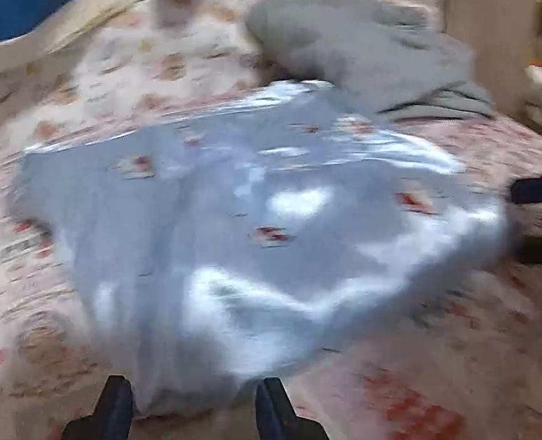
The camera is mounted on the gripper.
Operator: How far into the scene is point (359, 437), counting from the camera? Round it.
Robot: From the viewpoint of this photo, point (359, 437) is 5 inches away.
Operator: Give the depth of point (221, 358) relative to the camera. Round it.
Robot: Point (221, 358) has a depth from the camera of 5 inches.
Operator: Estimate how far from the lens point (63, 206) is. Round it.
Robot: Point (63, 206) lies at roughly 7 inches from the camera.
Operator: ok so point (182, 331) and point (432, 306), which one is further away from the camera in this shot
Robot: Between point (432, 306) and point (182, 331), the one that lies farther from the camera is point (432, 306).
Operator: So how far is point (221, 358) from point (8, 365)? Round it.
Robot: Straight-line distance, point (221, 358) to point (8, 365): 4 inches.
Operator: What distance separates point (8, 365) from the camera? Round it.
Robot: The distance from the camera to point (8, 365) is 5 inches.
